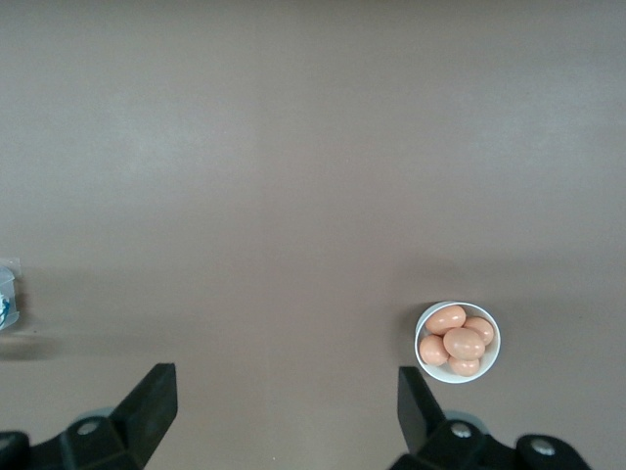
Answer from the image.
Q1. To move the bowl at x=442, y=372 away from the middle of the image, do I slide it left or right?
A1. Right.

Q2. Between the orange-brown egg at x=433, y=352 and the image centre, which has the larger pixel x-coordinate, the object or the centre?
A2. The object.

